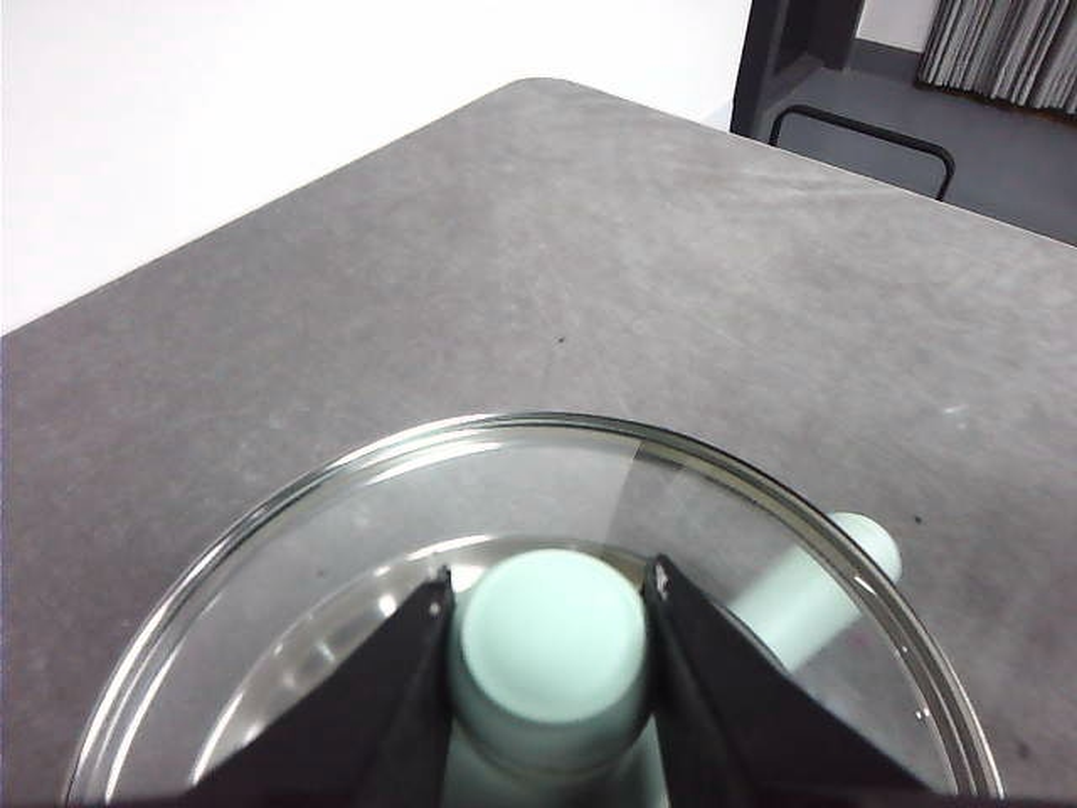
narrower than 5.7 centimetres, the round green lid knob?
yes
